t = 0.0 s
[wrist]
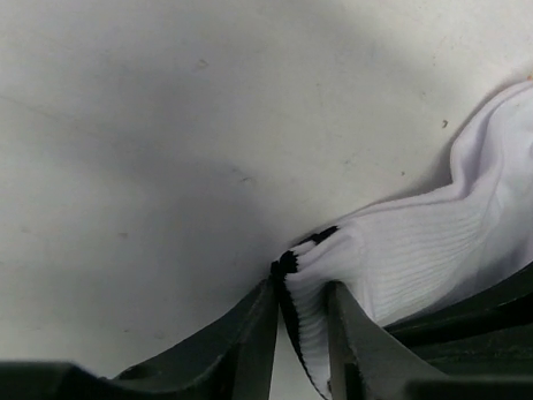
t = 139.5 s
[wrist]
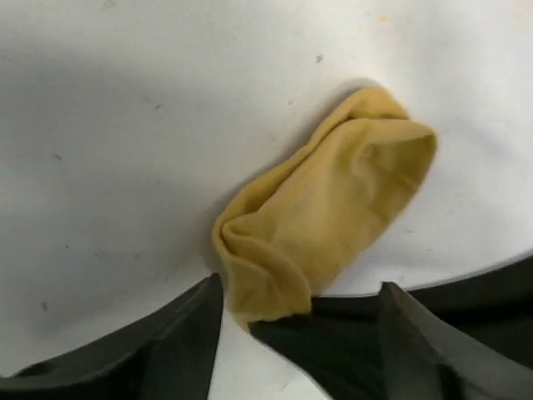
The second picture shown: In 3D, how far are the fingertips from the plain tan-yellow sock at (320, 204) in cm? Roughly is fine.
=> 6 centimeters
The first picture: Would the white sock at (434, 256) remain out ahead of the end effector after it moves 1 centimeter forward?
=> yes
